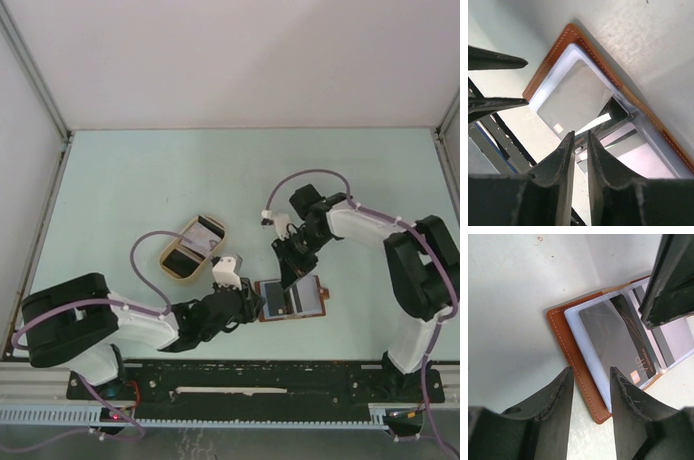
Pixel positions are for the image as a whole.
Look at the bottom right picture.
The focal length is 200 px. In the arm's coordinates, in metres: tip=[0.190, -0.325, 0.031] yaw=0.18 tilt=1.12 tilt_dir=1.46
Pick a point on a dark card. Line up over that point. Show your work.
Dark card: at (611, 339)
Where the gripper would land: (579, 372)
Gap right in the image ≈ 0.028 m
Gap up in the image ≈ 0.030 m
Image right, in the arm's axes = (cos(yaw), sin(yaw)) = (cos(0.18), sin(0.18)) = (0.984, 0.179)
Image up, in the arm's axes = (-sin(yaw), cos(yaw)) = (-0.179, 0.984)
Move = gap right · image right + gap up · image up = 0.028 · (0.984, 0.179) + 0.030 · (-0.179, 0.984) = (0.022, 0.035) m
Goal = tip + move = (0.190, -0.325) + (0.022, 0.035) = (0.212, -0.290) m
Length of the move = √(0.022² + 0.035²) = 0.041 m
Lined up before moving (within 0.02 m)? 0.041 ≥ 0.02, so no
